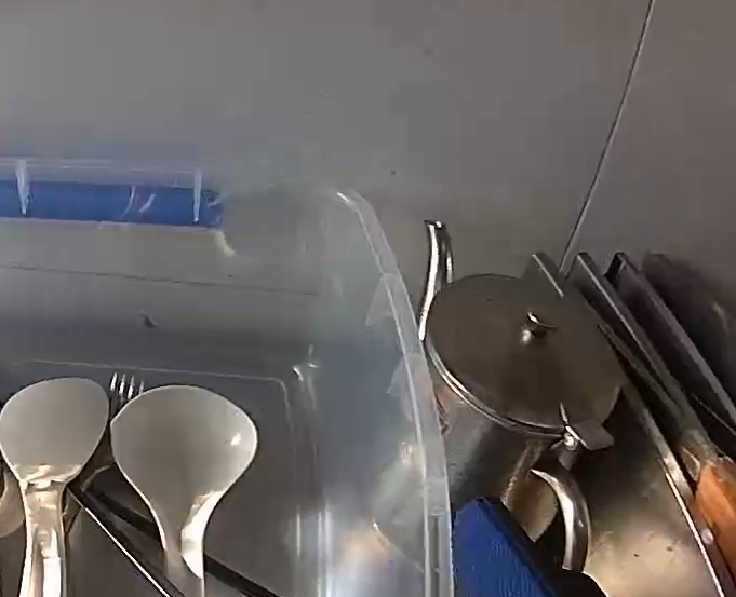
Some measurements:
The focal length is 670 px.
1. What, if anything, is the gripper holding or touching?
Nothing that can be seen.
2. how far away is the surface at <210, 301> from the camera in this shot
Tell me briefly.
The surface at <210, 301> sits 45.8 cm from the camera.
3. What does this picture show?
A clear plastic bin holding pale spoons and other utensils sits on the left, with a lidded metal pot, metal trays or pans and a wooden-looking handle to its right, all against a grey surface.
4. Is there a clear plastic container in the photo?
Yes, there is.
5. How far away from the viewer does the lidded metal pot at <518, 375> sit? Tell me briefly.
In camera coordinates, the lidded metal pot at <518, 375> has a depth of 29.0 cm.
